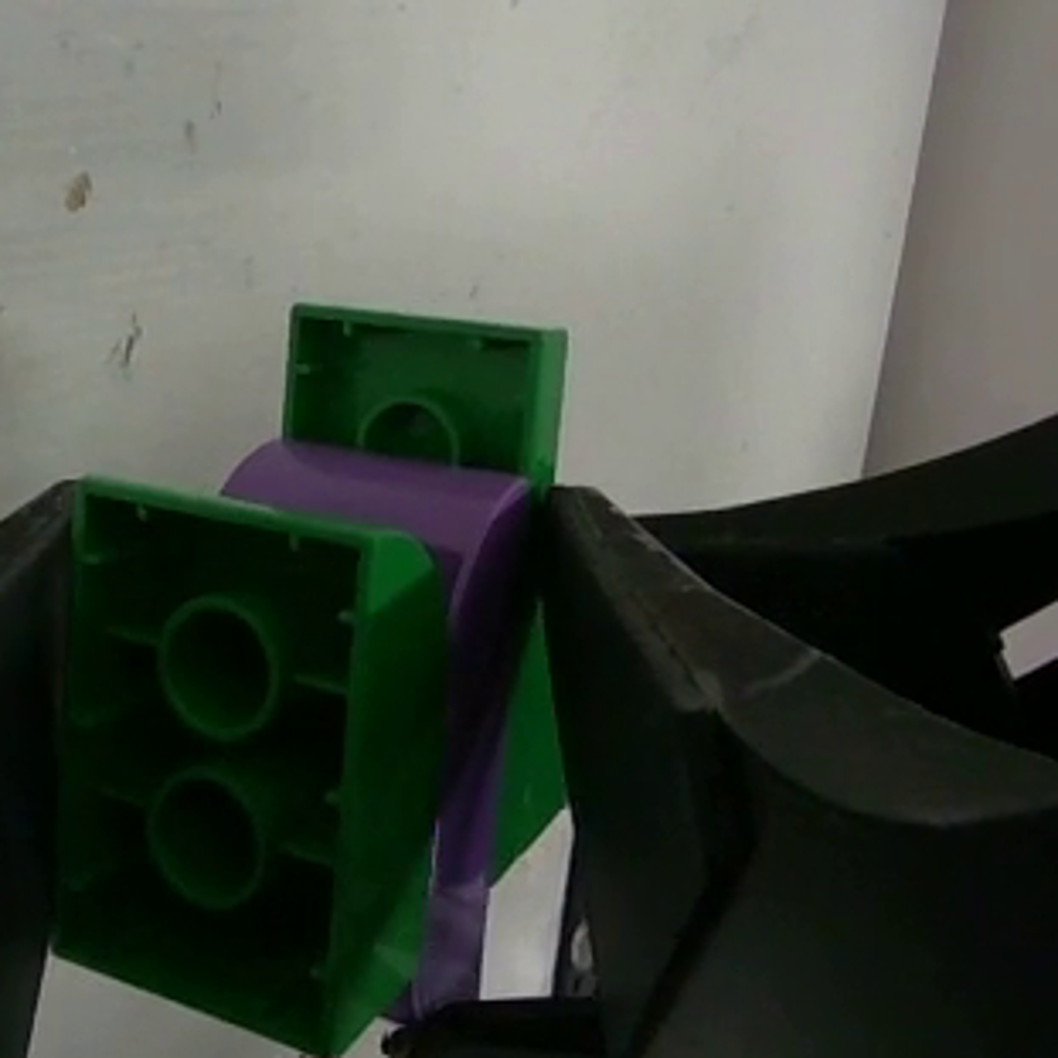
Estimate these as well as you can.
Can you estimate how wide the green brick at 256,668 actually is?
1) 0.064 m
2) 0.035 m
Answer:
2)
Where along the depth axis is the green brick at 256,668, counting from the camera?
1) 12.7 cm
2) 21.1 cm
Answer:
1)
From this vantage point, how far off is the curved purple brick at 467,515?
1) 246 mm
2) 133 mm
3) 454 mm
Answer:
2)
